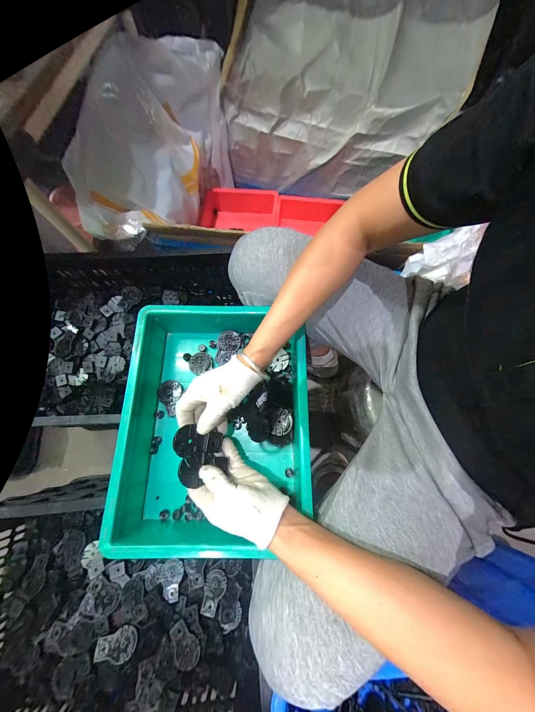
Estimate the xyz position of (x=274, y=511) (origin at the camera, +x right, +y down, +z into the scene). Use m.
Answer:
(0.007, 0.170, 0.260)

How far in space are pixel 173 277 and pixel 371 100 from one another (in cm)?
68.5

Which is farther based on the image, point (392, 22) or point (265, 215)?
point (265, 215)

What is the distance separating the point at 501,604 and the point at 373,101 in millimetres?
1107

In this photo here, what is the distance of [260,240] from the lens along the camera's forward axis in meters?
0.345

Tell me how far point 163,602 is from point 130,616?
0.055 m

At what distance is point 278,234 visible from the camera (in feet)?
1.129

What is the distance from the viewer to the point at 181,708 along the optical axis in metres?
0.382

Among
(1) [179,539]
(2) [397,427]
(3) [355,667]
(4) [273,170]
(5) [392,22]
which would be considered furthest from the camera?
(4) [273,170]

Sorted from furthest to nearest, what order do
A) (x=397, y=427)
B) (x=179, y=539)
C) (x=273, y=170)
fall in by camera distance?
(x=273, y=170)
(x=397, y=427)
(x=179, y=539)

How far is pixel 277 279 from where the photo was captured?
350 mm

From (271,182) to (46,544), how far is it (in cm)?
117.4

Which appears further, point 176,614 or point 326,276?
point 176,614

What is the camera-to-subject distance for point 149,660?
0.390m

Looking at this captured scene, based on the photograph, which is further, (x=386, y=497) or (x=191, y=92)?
(x=191, y=92)

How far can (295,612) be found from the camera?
237 mm

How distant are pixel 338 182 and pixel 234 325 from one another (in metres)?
0.728

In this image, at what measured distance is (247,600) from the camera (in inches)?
17.98

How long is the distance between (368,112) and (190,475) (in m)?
0.937

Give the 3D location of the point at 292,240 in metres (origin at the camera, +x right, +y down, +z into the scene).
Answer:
(0.036, -0.167, 0.345)

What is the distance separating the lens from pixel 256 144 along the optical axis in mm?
775

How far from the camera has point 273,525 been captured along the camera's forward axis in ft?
0.828

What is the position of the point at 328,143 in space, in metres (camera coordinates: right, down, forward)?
(0.183, -0.640, 0.719)
